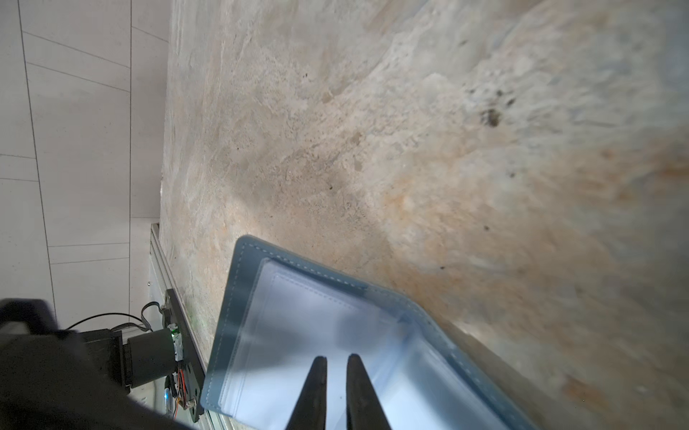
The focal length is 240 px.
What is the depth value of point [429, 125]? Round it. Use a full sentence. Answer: The camera is separated from point [429, 125] by 10 cm.
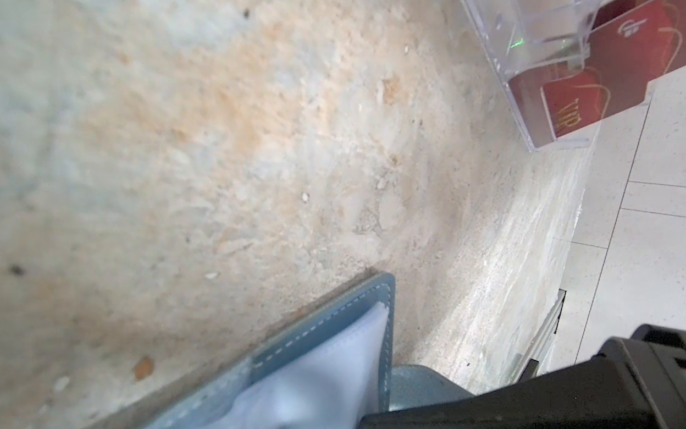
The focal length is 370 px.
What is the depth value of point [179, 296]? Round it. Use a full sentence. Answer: The camera is separated from point [179, 296] by 6 cm.
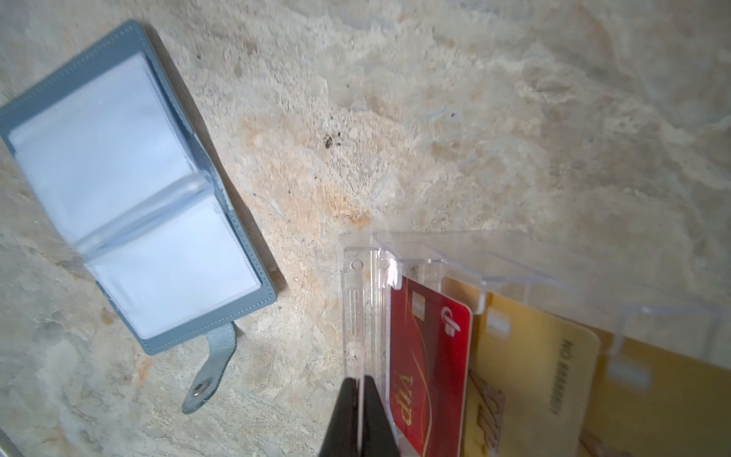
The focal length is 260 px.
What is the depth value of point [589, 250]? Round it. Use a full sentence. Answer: The camera is separated from point [589, 250] by 16 cm.
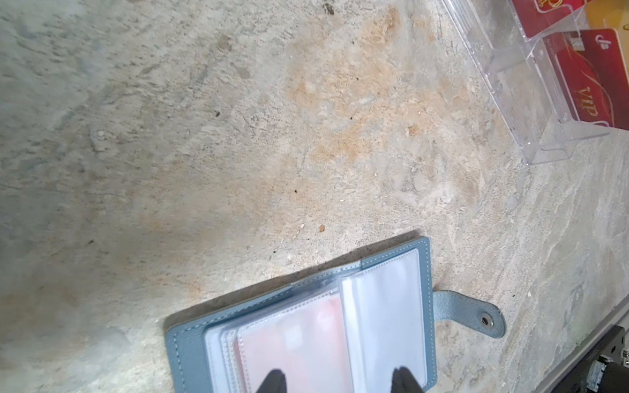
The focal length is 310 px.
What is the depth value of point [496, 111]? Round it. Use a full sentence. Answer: The camera is separated from point [496, 111] by 25 cm.
